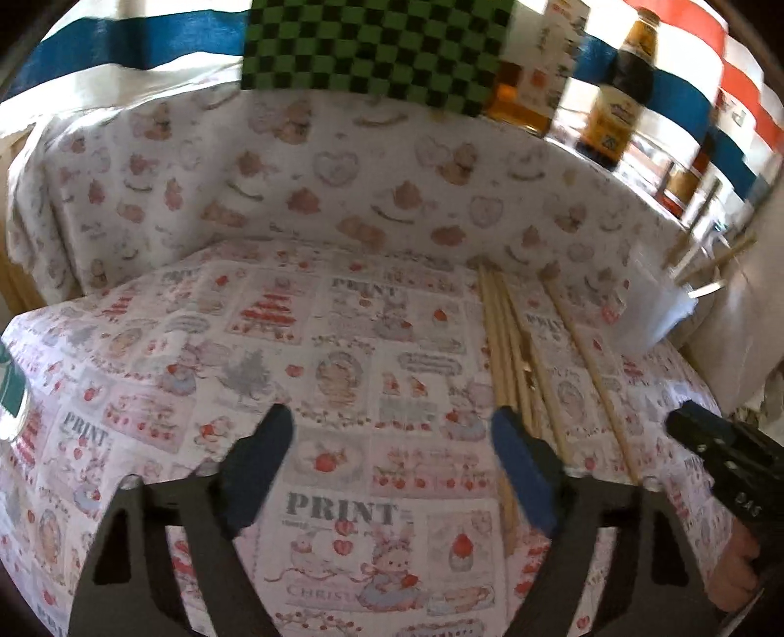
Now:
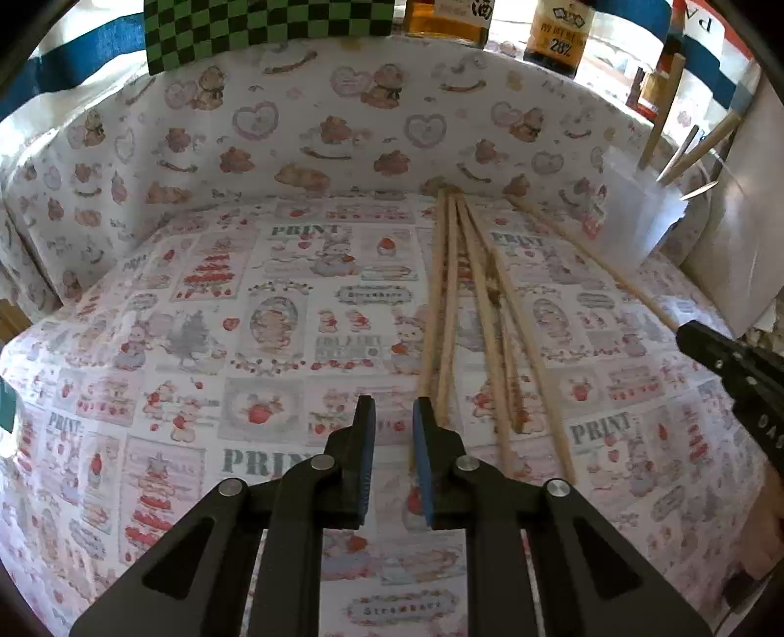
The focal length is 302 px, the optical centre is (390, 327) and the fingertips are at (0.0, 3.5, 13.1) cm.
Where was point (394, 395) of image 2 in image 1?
[446, 457]
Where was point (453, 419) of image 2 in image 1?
[493, 480]
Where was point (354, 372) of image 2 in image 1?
[413, 433]
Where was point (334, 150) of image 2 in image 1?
[401, 214]
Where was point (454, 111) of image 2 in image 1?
[512, 197]
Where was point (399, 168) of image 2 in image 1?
[454, 241]
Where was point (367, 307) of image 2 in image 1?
[424, 376]
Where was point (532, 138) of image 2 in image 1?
[572, 229]
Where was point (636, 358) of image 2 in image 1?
[635, 436]
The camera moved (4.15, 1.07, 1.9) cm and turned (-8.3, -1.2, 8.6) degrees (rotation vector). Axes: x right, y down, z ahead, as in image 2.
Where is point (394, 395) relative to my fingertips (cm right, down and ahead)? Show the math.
Same point in image 1: (446, 457)
Lens distortion: too large to triangulate
Depth by eye ≈ 14.2 cm
Right of the camera = (x − centre x) × depth / focal length = (394 − 390) × 14.2 / 302 = 0.2 cm
Down from the camera = (y − centre y) × depth / focal length = (395 − 327) × 14.2 / 302 = 3.2 cm
Offset = (right, down, depth) − fingertips = (0.2, 3.2, 14.2) − (0.0, 3.5, 13.1) = (0.2, -0.3, 1.1) cm
Between the fingers? maybe
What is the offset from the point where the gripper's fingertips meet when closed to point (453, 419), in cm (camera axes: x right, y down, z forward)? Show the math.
Same point in image 1: (493, 480)
Lens distortion: too large to triangulate
Depth by eye ≈ 13.7 cm
Right of the camera ≈ 3.0 cm
Down from the camera ≈ 4.4 cm
Offset = (right, down, depth) − fingertips = (3.0, 4.4, 13.7) − (0.0, 3.5, 13.1) = (3.0, 0.9, 0.6) cm
Between the fingers? maybe
